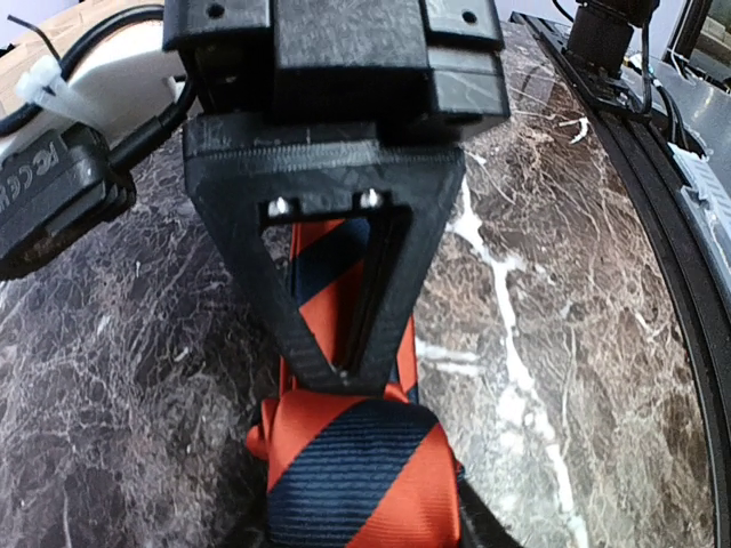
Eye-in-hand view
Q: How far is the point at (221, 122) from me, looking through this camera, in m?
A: 0.075 meters
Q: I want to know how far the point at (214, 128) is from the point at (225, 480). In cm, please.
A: 10.0 centimeters
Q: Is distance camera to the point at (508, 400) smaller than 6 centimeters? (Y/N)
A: N
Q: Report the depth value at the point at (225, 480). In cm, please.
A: 10.6 centimeters
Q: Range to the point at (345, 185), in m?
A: 0.084 meters
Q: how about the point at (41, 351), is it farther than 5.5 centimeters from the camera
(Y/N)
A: Y
